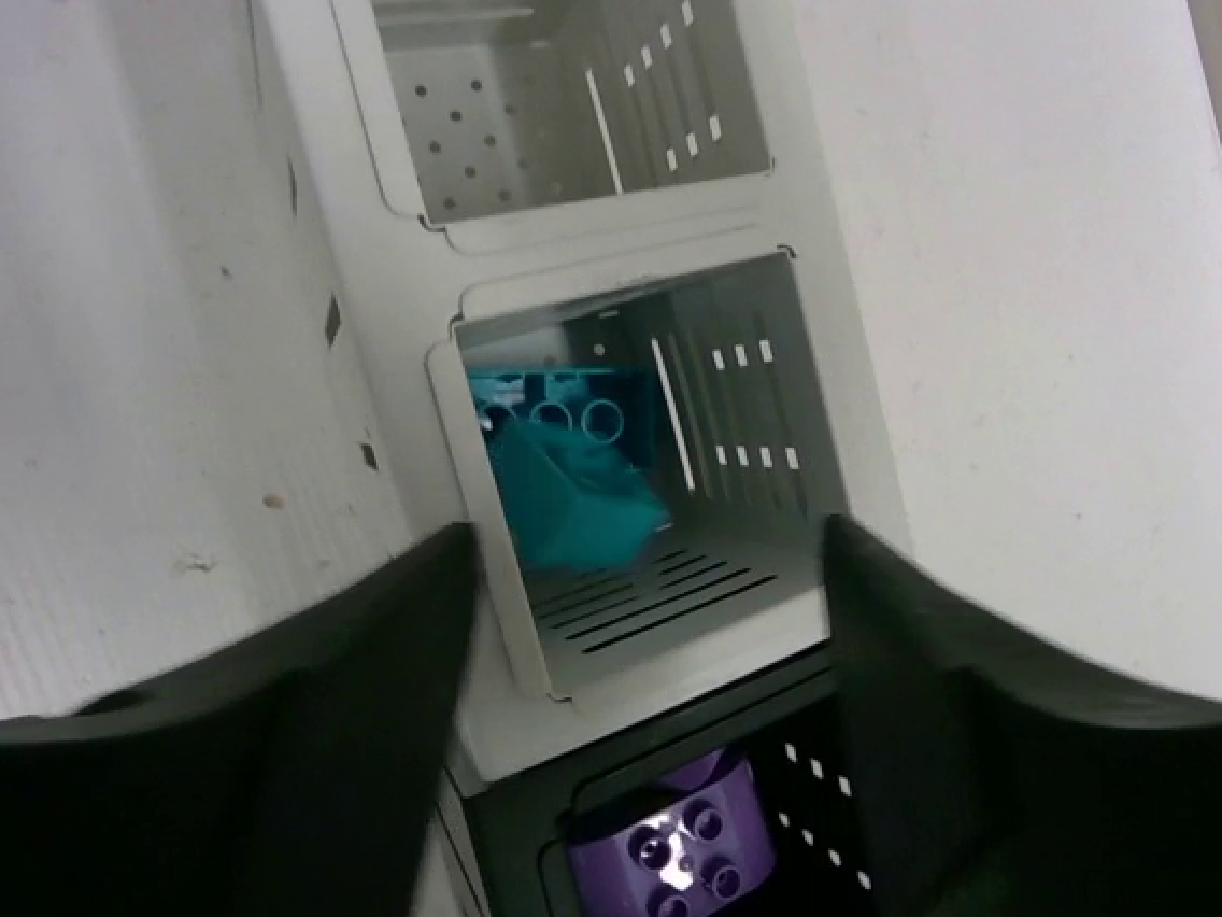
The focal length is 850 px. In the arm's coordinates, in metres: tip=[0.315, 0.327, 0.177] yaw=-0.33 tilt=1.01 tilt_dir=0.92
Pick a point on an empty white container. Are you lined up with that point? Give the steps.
Empty white container: pixel (698, 37)
Where the gripper would land if lowered vertically: (539, 522)
Error right in the image ≈ 0.027 m
Error up in the image ≈ 0.111 m
Image right, in the arm's axes = (cos(yaw), sin(yaw)) = (cos(-0.33), sin(-0.33)) = (0.946, -0.324)
Image up, in the arm's axes = (-sin(yaw), cos(yaw)) = (0.324, 0.946)
Move = error right * image right + error up * image up = 0.027 * (0.946, -0.324) + 0.111 * (0.324, 0.946) = (0.062, 0.096) m
New position = tip + move = (0.315, 0.327) + (0.062, 0.096) = (0.377, 0.423) m
Distance to move = sqrt(0.062^2 + 0.096^2) = 0.114 m
Lined up (within 0.02 m)? 0.114 >= 0.02, so no
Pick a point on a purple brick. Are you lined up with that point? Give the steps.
Purple brick: pixel (676, 855)
Where the gripper would land if lowered vertically: (539, 522)
Error right in the image ≈ 0.036 m
Error up in the image ≈ -0.087 m
Image right, in the arm's axes = (cos(yaw), sin(yaw)) = (cos(-0.33), sin(-0.33)) = (0.946, -0.324)
Image up, in the arm's axes = (-sin(yaw), cos(yaw)) = (0.324, 0.946)
Move = error right * image right + error up * image up = 0.036 * (0.946, -0.324) + (-0.087) * (0.324, 0.946) = (0.006, -0.094) m
New position = tip + move = (0.315, 0.327) + (0.006, -0.094) = (0.321, 0.233) m
Distance to move = sqrt(0.006^2 + (-0.094)^2) = 0.094 m
Lined up (within 0.02 m)? 0.094 >= 0.02, so no
